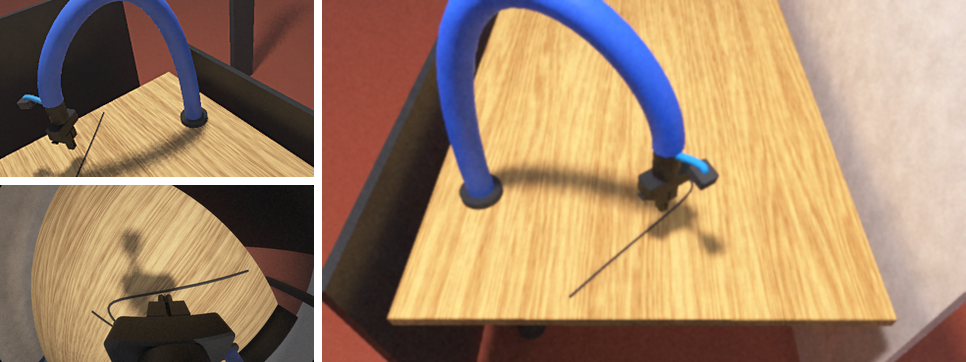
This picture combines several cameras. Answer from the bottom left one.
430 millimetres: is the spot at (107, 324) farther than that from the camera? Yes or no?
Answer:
No
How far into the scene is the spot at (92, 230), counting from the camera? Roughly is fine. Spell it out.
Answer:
Two hundred eight millimetres
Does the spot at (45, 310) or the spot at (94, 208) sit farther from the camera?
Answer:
The spot at (45, 310)
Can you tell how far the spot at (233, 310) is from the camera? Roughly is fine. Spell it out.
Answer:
Two hundred fifty-seven millimetres
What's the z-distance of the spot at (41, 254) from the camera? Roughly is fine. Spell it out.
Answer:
Two hundred sixteen millimetres
